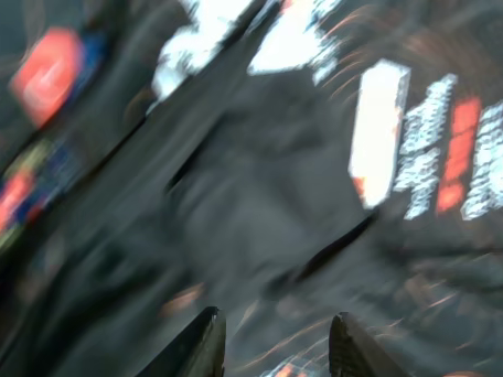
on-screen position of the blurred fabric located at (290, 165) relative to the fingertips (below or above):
above
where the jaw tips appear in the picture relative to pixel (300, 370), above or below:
above
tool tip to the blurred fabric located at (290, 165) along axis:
127 millimeters
